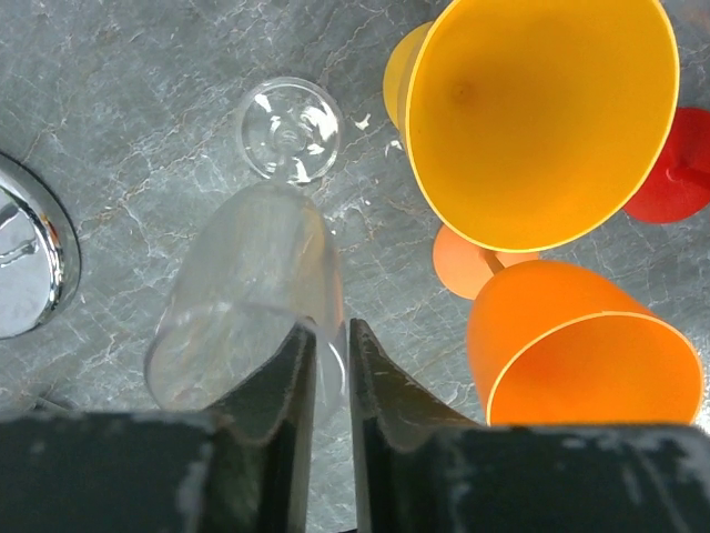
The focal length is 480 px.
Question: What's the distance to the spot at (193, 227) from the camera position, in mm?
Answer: 330 millimeters

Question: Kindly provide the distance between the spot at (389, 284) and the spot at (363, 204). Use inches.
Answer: 2.5 inches

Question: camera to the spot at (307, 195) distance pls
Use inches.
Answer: 12.6 inches

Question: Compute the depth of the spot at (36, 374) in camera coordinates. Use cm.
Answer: 37.9 centimeters

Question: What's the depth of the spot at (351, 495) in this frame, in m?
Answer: 0.431 meters

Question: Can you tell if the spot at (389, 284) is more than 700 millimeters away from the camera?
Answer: No

